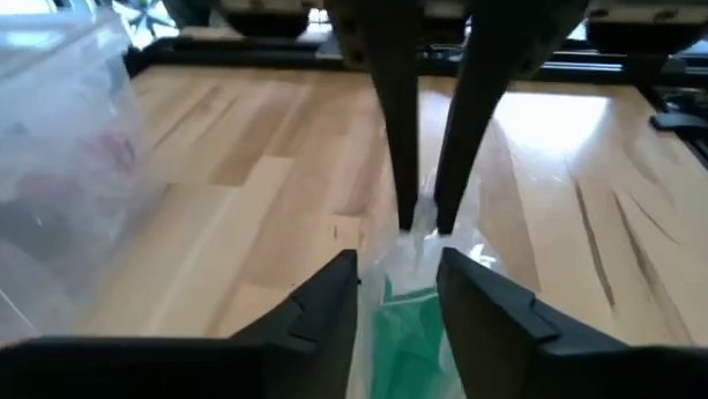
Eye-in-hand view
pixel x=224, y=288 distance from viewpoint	0.281 m
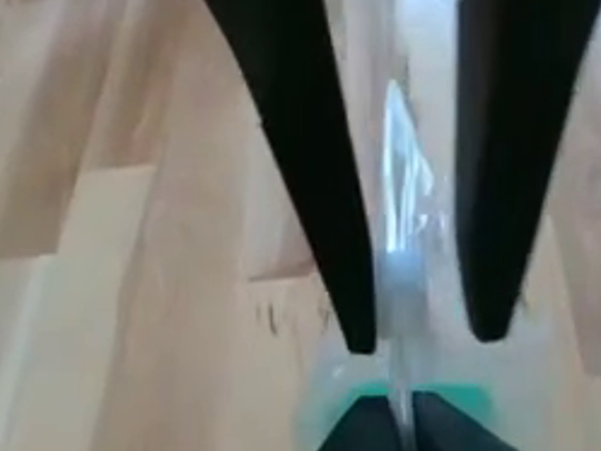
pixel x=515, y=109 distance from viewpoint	0.110 m
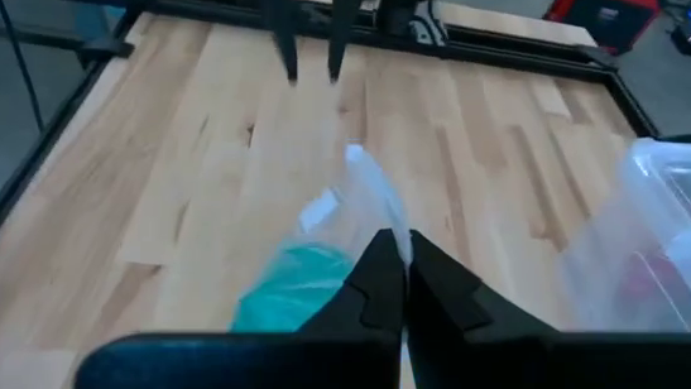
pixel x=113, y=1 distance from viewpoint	0.551 m
